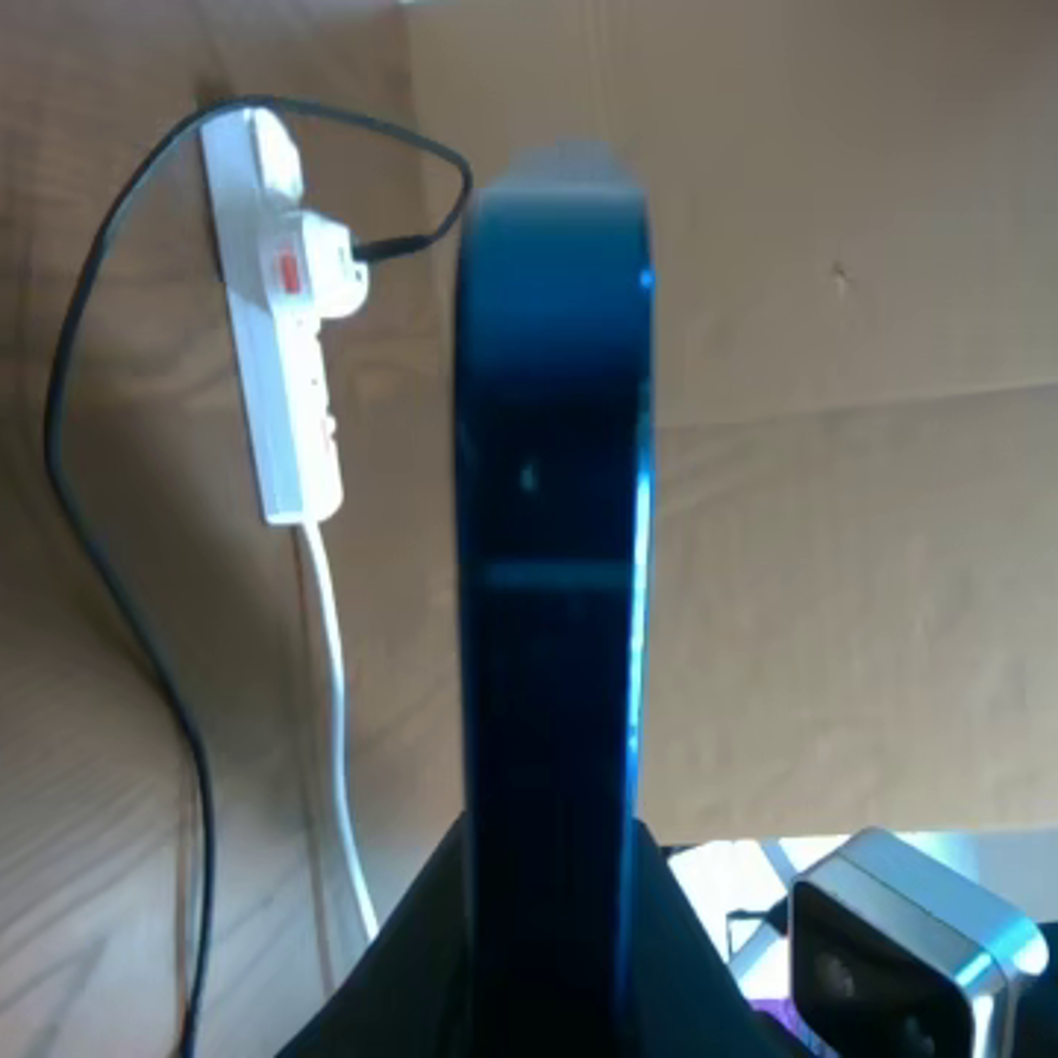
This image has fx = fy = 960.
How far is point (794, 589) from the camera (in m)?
0.900
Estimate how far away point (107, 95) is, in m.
0.385
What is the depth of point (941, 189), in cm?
82.4
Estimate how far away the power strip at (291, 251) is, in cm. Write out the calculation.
True size ≈ 20.4 cm
Edges: (267, 109), (335, 509)
Size in pixels = sqrt((335 - 267)^2 + (509 - 109)^2) = 406 px
Distance = focal length * true size / size in pixels = 960 * 20.4 / 406 = 48.2 cm
